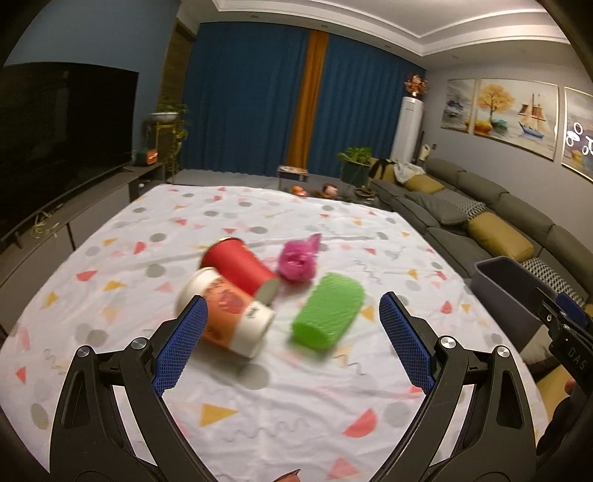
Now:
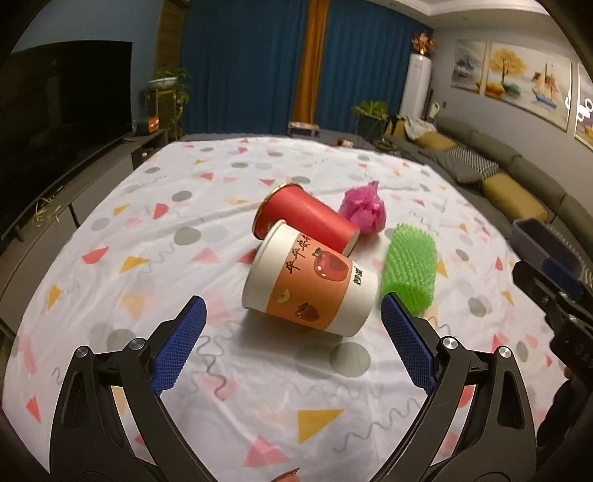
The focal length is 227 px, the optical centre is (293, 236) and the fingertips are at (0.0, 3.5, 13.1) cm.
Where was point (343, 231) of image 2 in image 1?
[259, 278]
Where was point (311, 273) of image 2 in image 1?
[214, 306]
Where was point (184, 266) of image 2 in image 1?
[149, 293]
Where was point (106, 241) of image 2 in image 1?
[95, 266]
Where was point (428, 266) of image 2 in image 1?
[339, 311]
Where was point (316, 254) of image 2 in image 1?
[222, 293]
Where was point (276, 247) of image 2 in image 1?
[196, 285]
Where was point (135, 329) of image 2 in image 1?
[108, 331]
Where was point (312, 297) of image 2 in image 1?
[215, 322]
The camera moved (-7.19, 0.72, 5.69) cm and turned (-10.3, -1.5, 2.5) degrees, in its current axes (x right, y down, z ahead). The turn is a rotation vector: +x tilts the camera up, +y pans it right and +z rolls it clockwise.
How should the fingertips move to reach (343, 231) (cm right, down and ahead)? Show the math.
Same point in image 1: (259, 278)
Lens distortion: small
With the camera's turn undone = (259, 278) rotated by (10.3, 1.5, -2.5) degrees = (267, 238)
Disparity in x = 267 - 343 = -76 px
Pixels from centre = 267 - 293 = -26 px
Depth = (focal length * move right - pixels from centre * move ahead) / disparity = (227 * (-7.19) - (-26) * 5.69) / (-76) = (-1632.13 - (-147.94)) / (-76) = -1484.19 / (-76) = 19.5 cm
Right of the camera = (x - centre x) * depth / focal length = (343 - 293) * 19.5 / 227 = 4.3 cm
Down from the camera = (y - centre y) * depth / focal length = (231 - 236) * 19.5 / 227 = -0.4 cm
Offset = (right, down, depth) - fingertips = (4.3, -0.4, 19.5) - (0.0, 3.5, 13.1) = (4.3, -3.9, 6.4) cm
Between the fingers? no
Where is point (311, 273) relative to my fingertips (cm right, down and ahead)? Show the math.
Same point in image 1: (214, 306)
Lens distortion: too large to triangulate
Depth ~ 13.7 cm
Right of the camera = (x - centre x) * depth / focal length = (311 - 293) * 13.7 / 227 = 1.1 cm
Down from the camera = (y - centre y) * depth / focal length = (273 - 236) * 13.7 / 227 = 2.2 cm
Offset = (right, down, depth) - fingertips = (1.1, 2.2, 13.7) - (0.0, 3.5, 13.1) = (1.1, -1.3, 0.6) cm
Between the fingers? maybe
